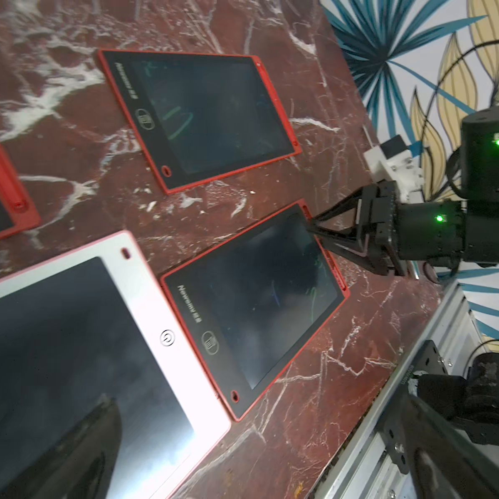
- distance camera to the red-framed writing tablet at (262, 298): 0.306 m.
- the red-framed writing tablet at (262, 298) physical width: 0.142 m.
